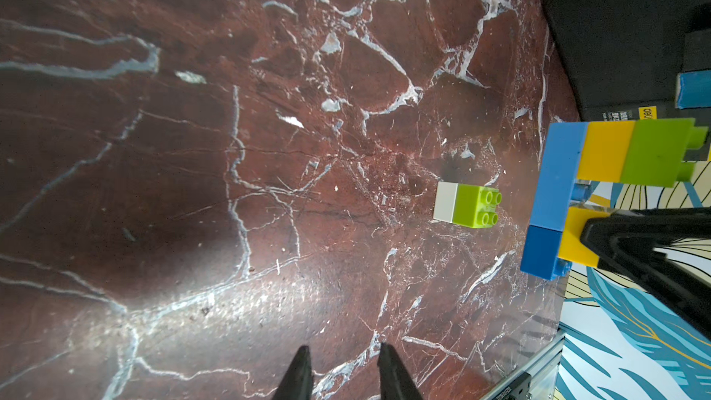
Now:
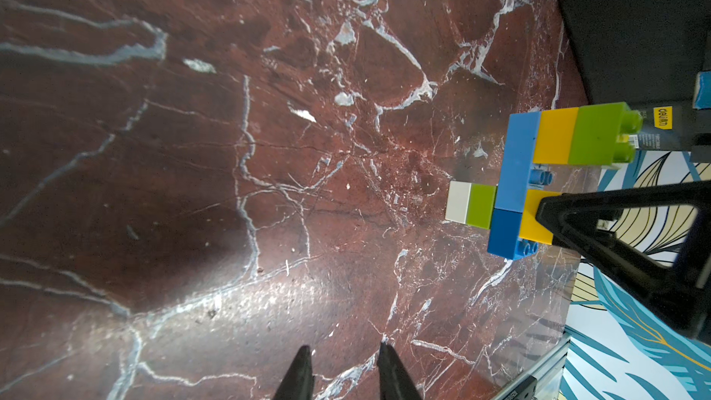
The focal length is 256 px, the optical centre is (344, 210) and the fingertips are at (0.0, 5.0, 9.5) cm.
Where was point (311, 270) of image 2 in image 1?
[301, 269]
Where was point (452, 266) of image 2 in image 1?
[442, 264]
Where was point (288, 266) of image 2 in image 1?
[278, 265]
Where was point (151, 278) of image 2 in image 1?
[146, 278]
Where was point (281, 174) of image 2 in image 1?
[270, 177]
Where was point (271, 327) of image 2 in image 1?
[263, 324]
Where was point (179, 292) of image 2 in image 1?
[174, 290]
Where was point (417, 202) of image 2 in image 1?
[405, 202]
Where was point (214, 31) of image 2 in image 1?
[204, 45]
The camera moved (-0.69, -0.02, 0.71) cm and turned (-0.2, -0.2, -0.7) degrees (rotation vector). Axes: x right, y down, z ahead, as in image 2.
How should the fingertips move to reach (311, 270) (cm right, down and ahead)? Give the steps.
Match in image 1: (301, 269)
Lens distortion: small
With the camera's turn undone = (301, 269) rotated by (0.2, 0.2, 0.7) degrees = (301, 268)
Disparity in x = 301 - 311 = -10 px
Pixels from centre = 301 - 344 = -43 px
Depth = (focal length * move right - pixels from centre * move ahead) / disparity = (256 * (-0.69) - (-43) * 0.71) / (-10) = (-176.64 - (-30.53)) / (-10) = -146.11 / (-10) = 14.6 cm
Right of the camera: about -1.9 cm
Down from the camera: about 3.2 cm
From the fingertips = (right, down, depth) - fingertips = (-1.9, 3.2, 14.6) - (0.0, 5.0, 9.5) = (-1.9, -1.8, 5.1) cm
Would closing now pinch that exact spot? no
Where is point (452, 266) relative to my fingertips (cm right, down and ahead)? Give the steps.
Match in image 1: (442, 264)
Lens distortion: small
With the camera's turn undone = (442, 264) rotated by (0.2, 0.2, 0.7) degrees = (442, 264)
Disparity in x = 442 - 452 = -10 px
Pixels from centre = 442 - 344 = 98 px
Depth = (focal length * move right - pixels from centre * move ahead) / disparity = (256 * (-0.69) - 98 * 0.71) / (-10) = (-176.64 - 69.58) / (-10) = -246.22 / (-10) = 24.6 cm
Right of the camera: about 10.4 cm
Down from the camera: about 5.1 cm
From the fingertips = (right, down, depth) - fingertips = (10.4, 5.1, 24.6) - (0.0, 5.0, 9.5) = (10.4, 0.1, 15.1) cm
Would closing now pinch that exact spot? no
